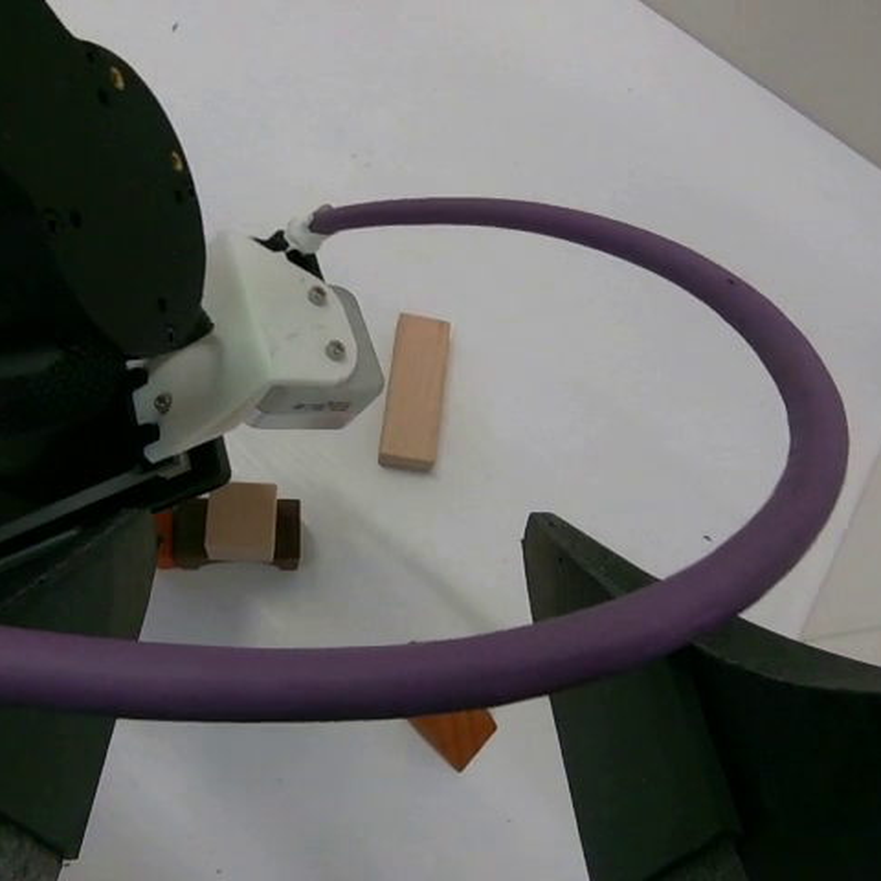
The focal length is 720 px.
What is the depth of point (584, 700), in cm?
10.9
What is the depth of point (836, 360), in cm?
46.3
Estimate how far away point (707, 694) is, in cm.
7.0
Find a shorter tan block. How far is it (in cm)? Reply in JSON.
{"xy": [241, 514], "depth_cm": 31.7}
